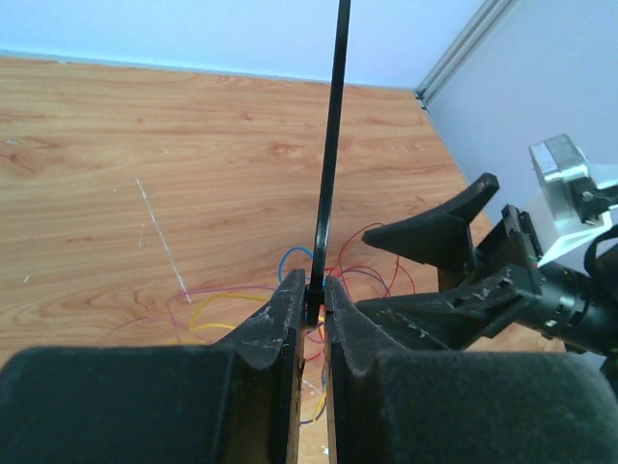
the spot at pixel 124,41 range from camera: 51.0 cm
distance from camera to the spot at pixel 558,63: 62.2 cm
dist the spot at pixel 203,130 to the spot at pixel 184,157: 5.6 cm
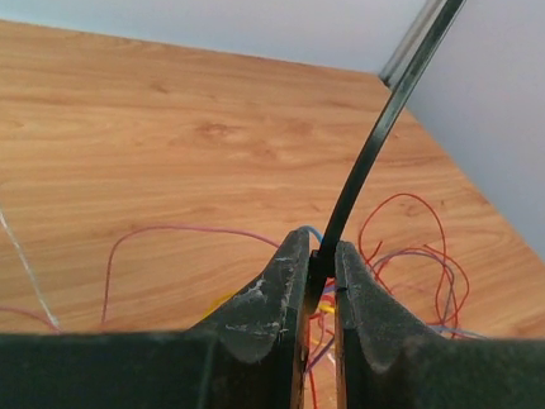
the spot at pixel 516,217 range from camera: 68.8 cm
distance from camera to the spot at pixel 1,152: 37.1 cm
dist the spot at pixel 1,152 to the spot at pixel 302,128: 30.6 cm
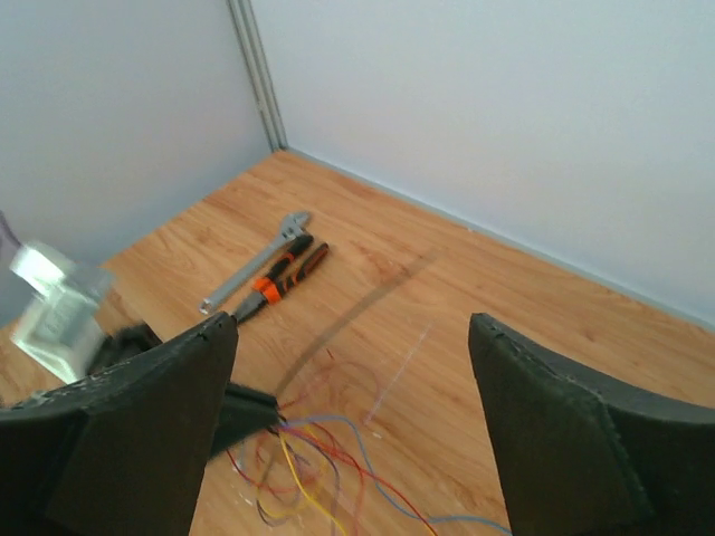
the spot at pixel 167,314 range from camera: 66.1 cm
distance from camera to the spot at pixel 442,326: 57.6 cm
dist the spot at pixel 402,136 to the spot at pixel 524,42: 25.5 cm
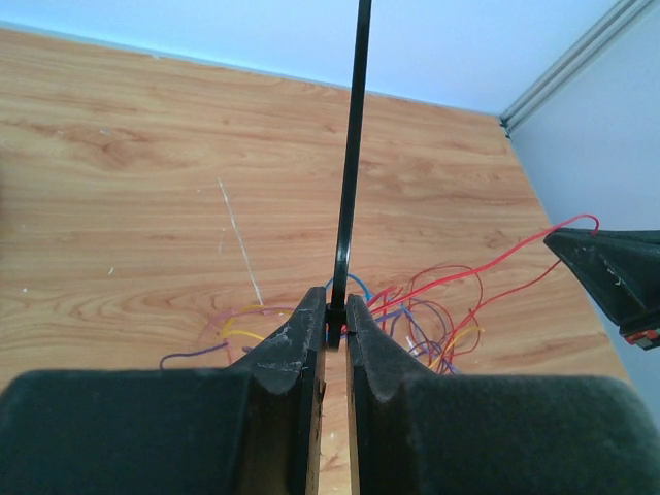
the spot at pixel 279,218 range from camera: 47.0 cm
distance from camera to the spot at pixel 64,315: 33.3 cm
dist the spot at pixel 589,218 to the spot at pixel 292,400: 80.4 cm
